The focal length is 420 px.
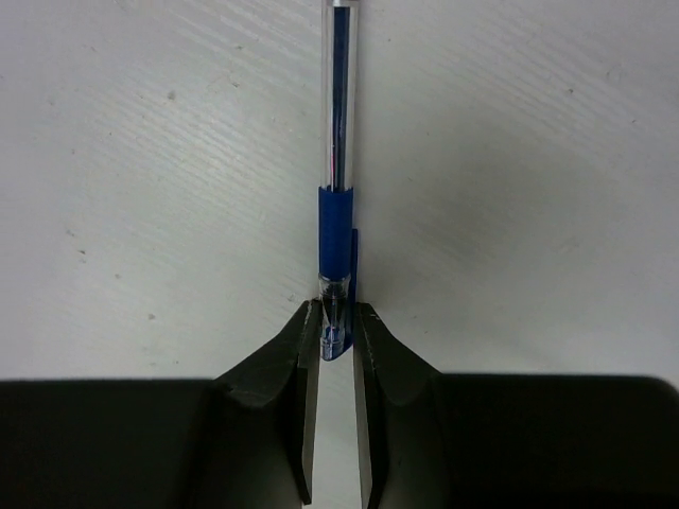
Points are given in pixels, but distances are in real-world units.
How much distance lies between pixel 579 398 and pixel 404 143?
97 mm

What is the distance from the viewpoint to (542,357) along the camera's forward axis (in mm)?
152

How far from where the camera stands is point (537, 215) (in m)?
0.126

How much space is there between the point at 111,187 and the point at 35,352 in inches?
4.06

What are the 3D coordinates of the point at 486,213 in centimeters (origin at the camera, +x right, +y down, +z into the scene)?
(4.6, -1.2, 12.7)

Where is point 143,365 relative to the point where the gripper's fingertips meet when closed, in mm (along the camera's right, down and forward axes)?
(-84, 29, 33)

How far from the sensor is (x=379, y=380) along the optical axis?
0.257 feet

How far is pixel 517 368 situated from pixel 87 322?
174 mm

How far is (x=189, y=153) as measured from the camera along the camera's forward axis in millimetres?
130

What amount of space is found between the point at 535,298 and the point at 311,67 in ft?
0.336

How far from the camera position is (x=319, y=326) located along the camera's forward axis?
0.133m

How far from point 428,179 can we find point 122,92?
0.094 metres

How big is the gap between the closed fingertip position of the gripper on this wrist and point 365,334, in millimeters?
42

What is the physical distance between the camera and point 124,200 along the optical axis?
0.141 meters

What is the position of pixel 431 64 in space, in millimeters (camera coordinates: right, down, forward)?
(25, -49, 108)

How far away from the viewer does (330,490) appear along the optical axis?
8.35 inches

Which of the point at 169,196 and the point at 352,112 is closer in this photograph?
the point at 352,112

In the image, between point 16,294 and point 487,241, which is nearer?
point 487,241

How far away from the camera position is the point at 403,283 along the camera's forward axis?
0.144 meters

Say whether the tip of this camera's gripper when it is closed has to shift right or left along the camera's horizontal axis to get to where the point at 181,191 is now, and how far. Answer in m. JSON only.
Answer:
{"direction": "left", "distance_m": 0.050}

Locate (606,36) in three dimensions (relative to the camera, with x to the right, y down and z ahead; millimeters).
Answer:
(66, -53, 101)

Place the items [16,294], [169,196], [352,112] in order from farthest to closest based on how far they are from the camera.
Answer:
1. [16,294]
2. [169,196]
3. [352,112]

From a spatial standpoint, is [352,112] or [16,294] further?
[16,294]

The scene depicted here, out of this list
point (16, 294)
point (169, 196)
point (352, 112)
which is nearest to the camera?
point (352, 112)

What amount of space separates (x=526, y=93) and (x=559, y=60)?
0.034 feet

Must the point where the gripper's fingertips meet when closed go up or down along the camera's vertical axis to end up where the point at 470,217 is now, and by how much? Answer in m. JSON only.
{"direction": "up", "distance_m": 0.031}

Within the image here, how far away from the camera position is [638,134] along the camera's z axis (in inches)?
4.35
